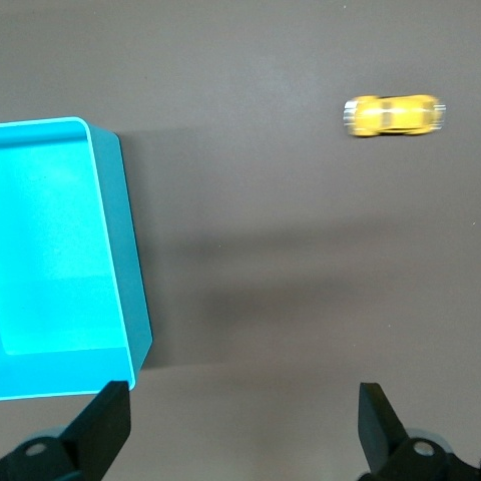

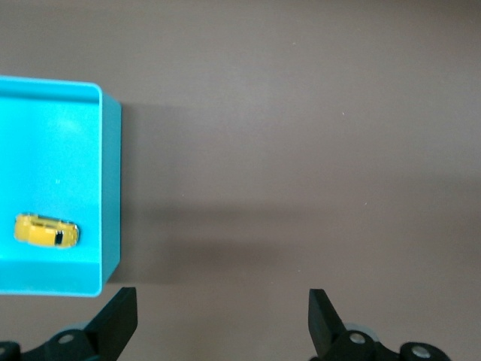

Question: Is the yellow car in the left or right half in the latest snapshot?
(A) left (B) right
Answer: (A)

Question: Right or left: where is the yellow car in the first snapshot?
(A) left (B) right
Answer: (B)

